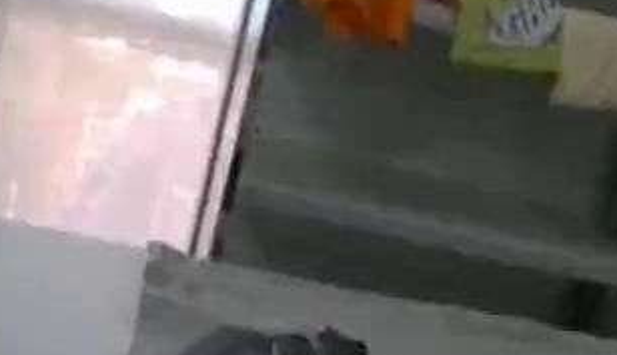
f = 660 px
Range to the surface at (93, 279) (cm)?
48.0 centimetres.
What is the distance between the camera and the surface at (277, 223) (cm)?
151.3 centimetres.
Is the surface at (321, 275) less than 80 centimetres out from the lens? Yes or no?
No.
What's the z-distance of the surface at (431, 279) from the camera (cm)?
159.8 centimetres.
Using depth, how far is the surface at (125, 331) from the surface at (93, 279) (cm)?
7.3 centimetres.
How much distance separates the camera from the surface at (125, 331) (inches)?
16.7 inches.
